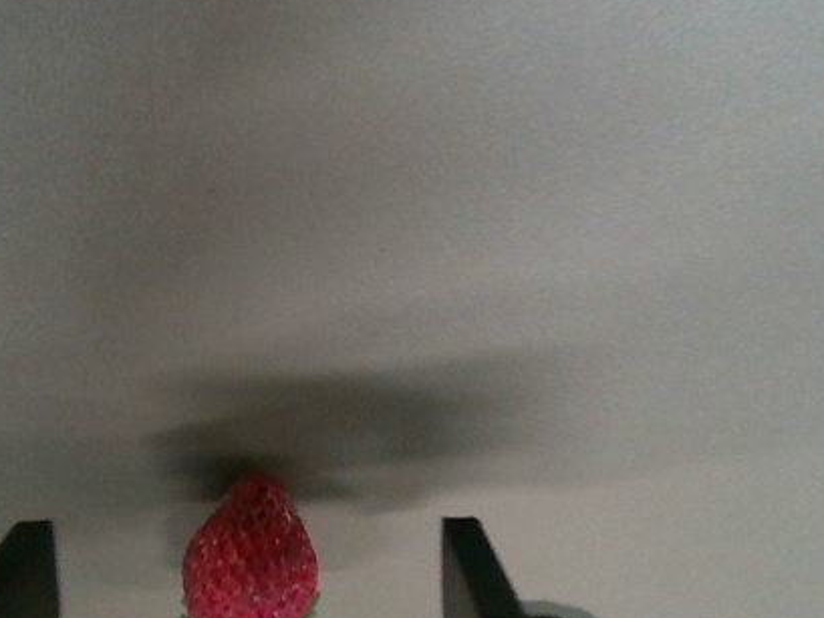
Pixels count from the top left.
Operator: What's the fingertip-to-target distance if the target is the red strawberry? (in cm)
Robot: 0.6 cm away.
